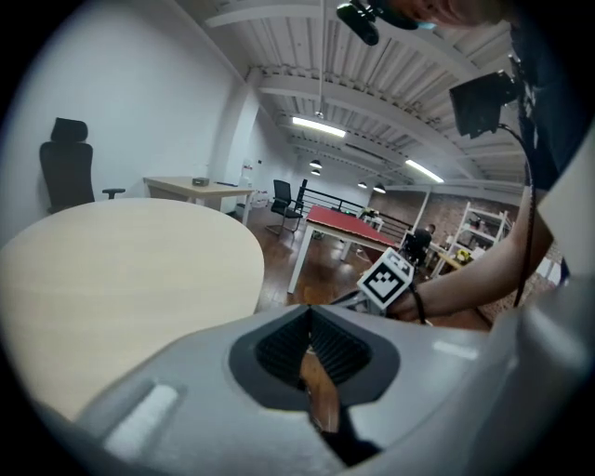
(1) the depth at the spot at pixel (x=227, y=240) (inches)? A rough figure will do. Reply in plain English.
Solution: The camera is 16 in from the spot at pixel (x=227, y=240).
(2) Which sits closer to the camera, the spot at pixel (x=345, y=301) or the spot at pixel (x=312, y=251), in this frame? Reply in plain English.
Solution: Pretty sure it's the spot at pixel (x=345, y=301).
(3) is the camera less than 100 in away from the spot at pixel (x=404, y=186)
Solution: no
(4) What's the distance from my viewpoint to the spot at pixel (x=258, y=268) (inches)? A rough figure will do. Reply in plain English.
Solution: Depth: 13 in.
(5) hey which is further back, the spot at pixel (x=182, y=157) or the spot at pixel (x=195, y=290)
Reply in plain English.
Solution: The spot at pixel (x=182, y=157).
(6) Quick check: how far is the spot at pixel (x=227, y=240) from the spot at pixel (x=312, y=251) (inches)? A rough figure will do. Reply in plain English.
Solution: Best guess: 72 in.
